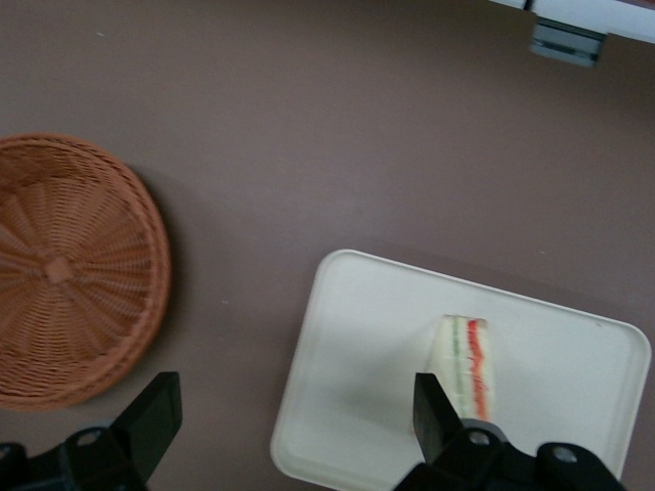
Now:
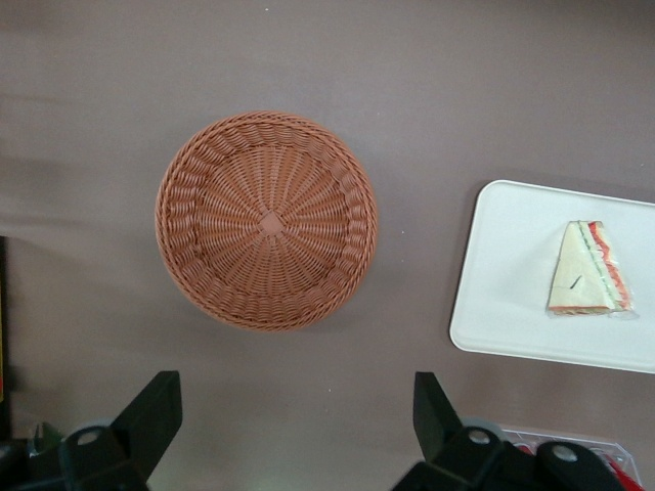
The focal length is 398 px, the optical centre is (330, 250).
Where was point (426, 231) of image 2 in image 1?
[254, 305]
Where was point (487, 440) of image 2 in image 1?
on the gripper
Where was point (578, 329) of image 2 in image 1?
hidden
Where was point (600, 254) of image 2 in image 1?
[469, 363]
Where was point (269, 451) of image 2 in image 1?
out of view
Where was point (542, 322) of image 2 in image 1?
[405, 452]
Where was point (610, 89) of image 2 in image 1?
[496, 155]
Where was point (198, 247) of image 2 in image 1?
out of view
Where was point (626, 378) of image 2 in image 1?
out of view
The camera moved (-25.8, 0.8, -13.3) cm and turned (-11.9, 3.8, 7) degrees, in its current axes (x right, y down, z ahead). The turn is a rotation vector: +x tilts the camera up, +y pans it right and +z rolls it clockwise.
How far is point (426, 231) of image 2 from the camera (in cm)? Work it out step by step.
Same point in image 1: (254, 305)
Lens distortion: small
With the camera's turn undone = (254, 305) rotated by (11.9, -3.8, -7) degrees = (229, 233)
Shift in x = 229 - 426 = -197 px
Pixels from centre = 229 - 330 = -101 px
Depth = (focal length * move right - pixels from centre * move ahead) / shift = (398 * (-25.8) - (-101) * (-13.3)) / (-197) = (-10268.4 - 1343.3) / (-197) = -11611.7 / (-197) = 58.9 cm
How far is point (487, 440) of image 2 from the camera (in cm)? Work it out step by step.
Same point in image 1: it moves with the camera, so can't triangulate
Depth by eye ~ 10.1 cm
